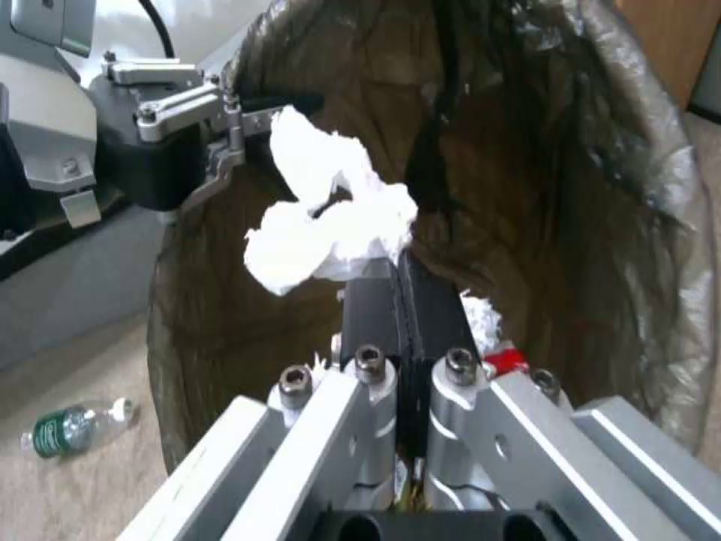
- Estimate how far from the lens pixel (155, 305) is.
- ~197 mm
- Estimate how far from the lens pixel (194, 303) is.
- ~222 mm
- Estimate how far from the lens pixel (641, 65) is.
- ~147 mm
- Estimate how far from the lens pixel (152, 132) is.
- ~159 mm
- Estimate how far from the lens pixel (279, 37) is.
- ~203 mm
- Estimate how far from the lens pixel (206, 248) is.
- ~227 mm
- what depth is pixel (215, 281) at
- ~237 mm
